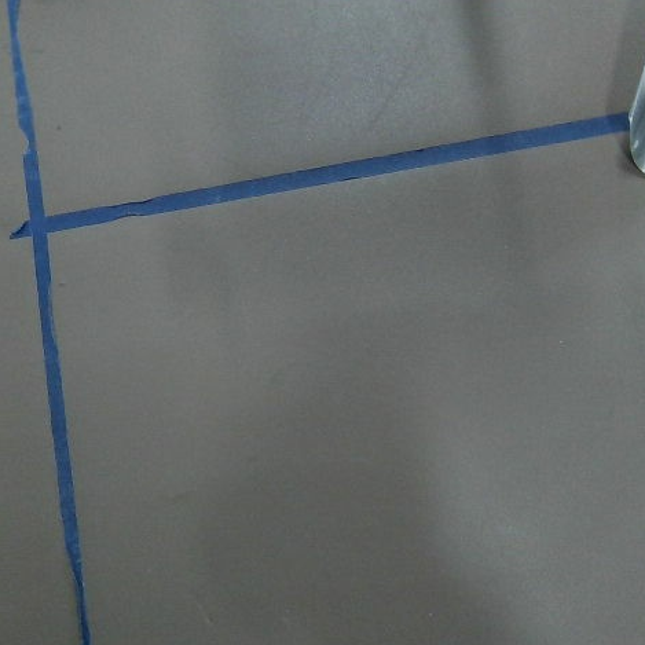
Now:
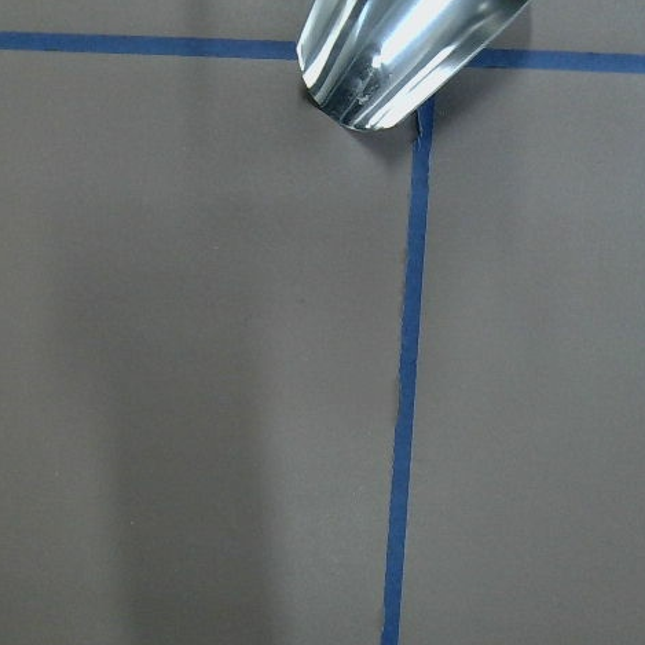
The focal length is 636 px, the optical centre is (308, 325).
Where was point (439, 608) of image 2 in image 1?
out of view
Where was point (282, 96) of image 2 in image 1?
[605, 175]
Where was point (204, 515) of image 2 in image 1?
[603, 638]
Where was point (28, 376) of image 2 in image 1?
[379, 513]
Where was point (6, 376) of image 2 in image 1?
[355, 517]
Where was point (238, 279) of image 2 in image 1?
[592, 372]
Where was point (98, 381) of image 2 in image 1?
[456, 507]
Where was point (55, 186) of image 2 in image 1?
[376, 312]
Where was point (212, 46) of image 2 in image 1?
[516, 140]
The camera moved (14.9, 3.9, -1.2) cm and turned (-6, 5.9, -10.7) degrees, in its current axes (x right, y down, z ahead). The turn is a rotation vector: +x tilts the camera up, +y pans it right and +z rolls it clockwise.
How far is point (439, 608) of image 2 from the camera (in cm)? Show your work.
Match in image 1: out of view, so can't triangulate
Estimated depth ≈ 36.6 cm
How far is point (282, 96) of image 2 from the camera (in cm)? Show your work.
Match in image 1: (605, 175)
Lens distortion: small
Corrected for the turn = (605, 175) rotated by (6, -5.9, 10.7) degrees = (563, 163)
Parallax in x = 563 - 282 = 281 px
Pixels from centre = 563 - 308 = 255 px
Depth = (focal length × move right - pixels from centre × move ahead) / parallax = (636 × 14.9 - 255 × (-1.2)) / 281 = (9476.4 - (-306)) / 281 = 9782.4 / 281 = 34.8 cm
